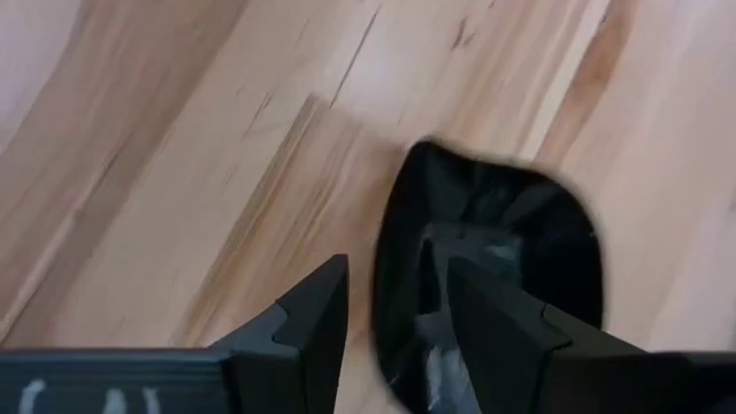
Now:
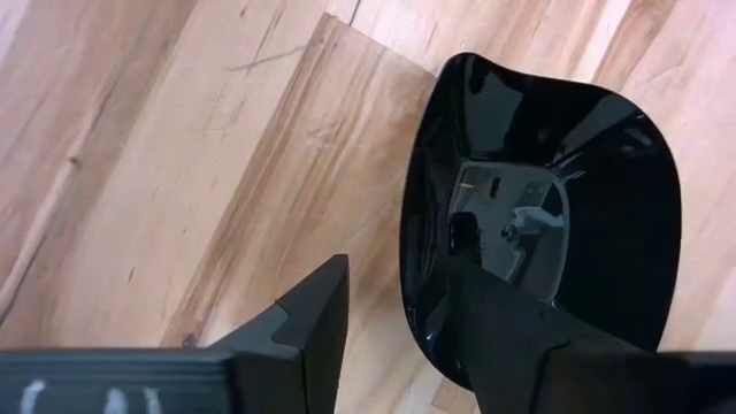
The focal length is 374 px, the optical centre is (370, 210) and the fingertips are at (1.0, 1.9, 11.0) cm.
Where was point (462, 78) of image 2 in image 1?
[424, 163]
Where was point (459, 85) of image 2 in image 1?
[421, 169]
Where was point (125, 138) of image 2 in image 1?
[127, 196]
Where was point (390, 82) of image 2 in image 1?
[365, 152]
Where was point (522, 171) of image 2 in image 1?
[476, 232]
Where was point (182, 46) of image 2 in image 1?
[182, 121]
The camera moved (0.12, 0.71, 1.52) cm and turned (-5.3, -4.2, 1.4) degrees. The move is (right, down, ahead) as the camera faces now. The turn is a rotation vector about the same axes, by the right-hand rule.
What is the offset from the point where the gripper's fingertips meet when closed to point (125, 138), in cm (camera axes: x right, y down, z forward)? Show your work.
Match in image 1: (127, 196)
Lens distortion: small
With the camera's turn undone = (127, 196) rotated by (5.3, 4.2, -1.4) degrees = (162, 168)
Parallax in x = 162 − 125 = 37 px
Pixels from centre = 162 − 370 = -208 px
Depth = (focal length × move right − pixels from centre × move ahead) / parallax = (374 × 0.12 − (-208) × 1.52) / 37 = (44.88 − (-316.16)) / 37 = 361.04 / 37 = 9.8 cm
Right of the camera = (x − centre x) × depth / focal length = (125 − 370) × 9.8 / 374 = -6.4 cm
Down from the camera = (y − centre y) × depth / focal length = (138 − 210) × 9.8 / 374 = -1.9 cm
Offset = (right, down, depth) − fingertips = (-6.4, -1.9, 9.8) − (1.0, 1.9, 11.0) = (-7.4, -3.8, -1.2) cm
Would closing now pinch that exact spot? no
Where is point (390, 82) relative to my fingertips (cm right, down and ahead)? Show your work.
Match in image 1: (365, 152)
Lens distortion: small
With the camera's turn undone = (365, 152) rotated by (5.3, 4.2, -1.4) degrees = (391, 116)
Parallax in y = 116 − 82 = 34 px
Pixels from centre = 116 − 210 = -94 px
Depth = (focal length × move down − pixels from centre × move ahead) / parallax = (374 × 0.71 − (-94) × 1.52) / 34 = (265.54 − (-142.88)) / 34 = 408.42 / 34 = 12.0 cm
Right of the camera = (x − centre x) × depth / focal length = (390 − 370) × 12.0 / 374 = 0.6 cm
Down from the camera = (y − centre y) × depth / focal length = (82 − 210) × 12.0 / 374 = -4.1 cm
Offset = (right, down, depth) − fingertips = (0.6, -4.1, 12.0) − (1.0, 1.9, 11.0) = (-0.4, -6.0, 1.0) cm
Would closing now pinch that exact spot? no
